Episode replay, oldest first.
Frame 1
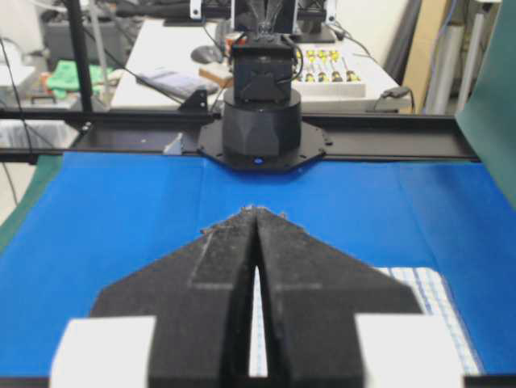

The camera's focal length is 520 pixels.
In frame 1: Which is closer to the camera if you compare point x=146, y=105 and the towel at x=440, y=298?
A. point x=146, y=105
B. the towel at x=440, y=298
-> B
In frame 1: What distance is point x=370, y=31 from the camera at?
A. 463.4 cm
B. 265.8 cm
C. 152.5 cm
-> B
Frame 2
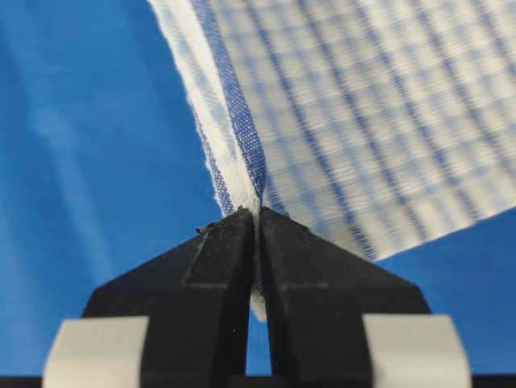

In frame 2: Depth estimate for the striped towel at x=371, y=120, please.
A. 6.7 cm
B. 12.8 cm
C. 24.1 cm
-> C
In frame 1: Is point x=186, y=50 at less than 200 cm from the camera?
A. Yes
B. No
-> A
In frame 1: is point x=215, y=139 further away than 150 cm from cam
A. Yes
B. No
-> B
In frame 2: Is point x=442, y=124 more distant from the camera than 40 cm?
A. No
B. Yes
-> A
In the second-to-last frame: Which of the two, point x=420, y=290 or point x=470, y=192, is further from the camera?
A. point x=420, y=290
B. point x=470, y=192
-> B
